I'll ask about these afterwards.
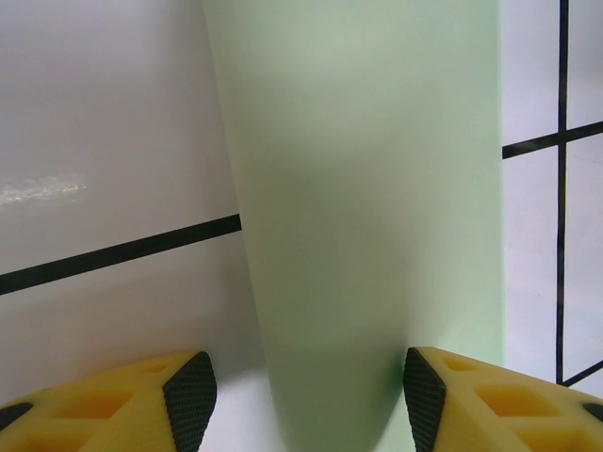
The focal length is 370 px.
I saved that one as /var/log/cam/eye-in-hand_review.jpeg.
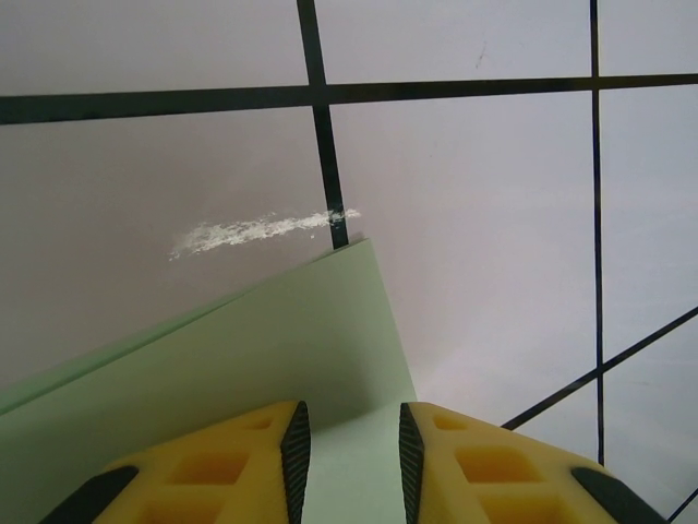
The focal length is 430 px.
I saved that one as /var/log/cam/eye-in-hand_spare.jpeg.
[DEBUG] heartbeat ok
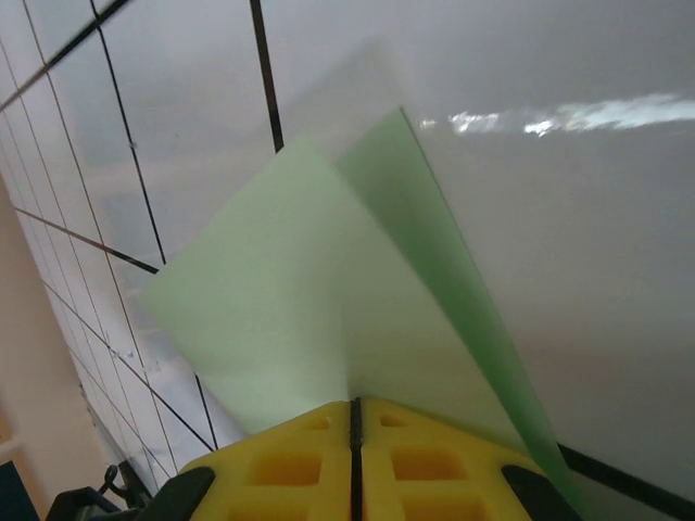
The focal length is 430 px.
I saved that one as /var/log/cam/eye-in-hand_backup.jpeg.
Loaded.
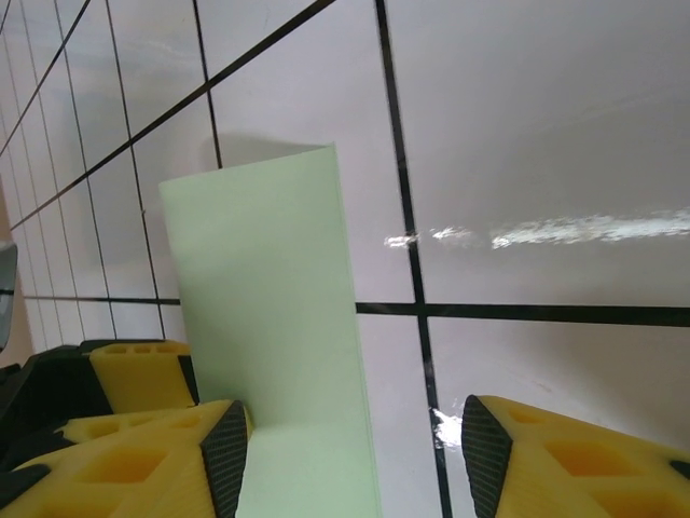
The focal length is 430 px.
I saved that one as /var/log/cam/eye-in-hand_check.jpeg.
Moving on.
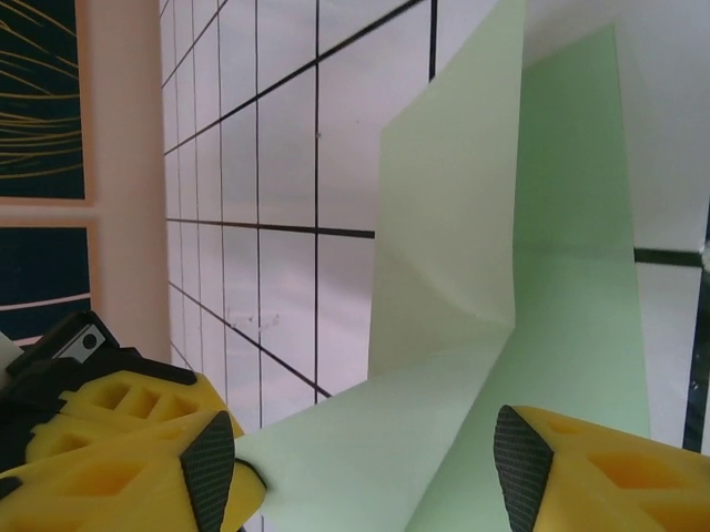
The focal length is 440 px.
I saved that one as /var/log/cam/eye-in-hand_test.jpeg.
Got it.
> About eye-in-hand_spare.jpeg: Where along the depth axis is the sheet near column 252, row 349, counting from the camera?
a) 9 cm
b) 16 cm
a
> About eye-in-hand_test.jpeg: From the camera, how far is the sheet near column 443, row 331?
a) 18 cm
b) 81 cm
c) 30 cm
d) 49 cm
a
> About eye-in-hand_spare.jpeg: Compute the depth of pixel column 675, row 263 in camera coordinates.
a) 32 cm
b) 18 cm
b
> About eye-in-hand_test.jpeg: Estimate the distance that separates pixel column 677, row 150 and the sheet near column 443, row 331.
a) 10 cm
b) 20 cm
a
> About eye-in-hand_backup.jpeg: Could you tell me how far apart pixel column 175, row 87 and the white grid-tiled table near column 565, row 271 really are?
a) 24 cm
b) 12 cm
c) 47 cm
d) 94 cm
b
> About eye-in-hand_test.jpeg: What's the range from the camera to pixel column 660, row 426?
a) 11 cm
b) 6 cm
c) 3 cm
a
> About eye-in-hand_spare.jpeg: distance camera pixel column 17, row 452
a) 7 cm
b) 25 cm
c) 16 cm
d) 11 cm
a
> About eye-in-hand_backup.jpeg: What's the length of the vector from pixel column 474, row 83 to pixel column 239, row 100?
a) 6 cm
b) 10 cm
a
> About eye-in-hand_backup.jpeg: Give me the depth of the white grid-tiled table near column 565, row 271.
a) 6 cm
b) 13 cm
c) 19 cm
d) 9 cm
a
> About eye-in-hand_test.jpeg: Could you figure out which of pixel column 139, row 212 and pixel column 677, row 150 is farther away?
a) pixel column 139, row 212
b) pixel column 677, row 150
a
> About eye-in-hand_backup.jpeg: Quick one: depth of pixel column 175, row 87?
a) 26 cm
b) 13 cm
b
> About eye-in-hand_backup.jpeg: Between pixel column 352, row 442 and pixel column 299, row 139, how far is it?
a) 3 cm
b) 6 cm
b
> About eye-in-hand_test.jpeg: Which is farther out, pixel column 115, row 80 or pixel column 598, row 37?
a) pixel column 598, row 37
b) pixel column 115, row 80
b
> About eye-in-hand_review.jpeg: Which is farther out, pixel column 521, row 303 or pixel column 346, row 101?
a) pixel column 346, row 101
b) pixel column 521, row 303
b
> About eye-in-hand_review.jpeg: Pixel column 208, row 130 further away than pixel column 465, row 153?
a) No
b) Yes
a
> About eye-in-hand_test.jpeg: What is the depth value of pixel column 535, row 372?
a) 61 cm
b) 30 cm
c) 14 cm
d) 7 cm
c
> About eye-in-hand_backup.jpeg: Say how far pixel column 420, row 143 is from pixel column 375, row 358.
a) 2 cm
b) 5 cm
b
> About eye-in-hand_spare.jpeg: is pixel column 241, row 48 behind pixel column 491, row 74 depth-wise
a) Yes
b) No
b
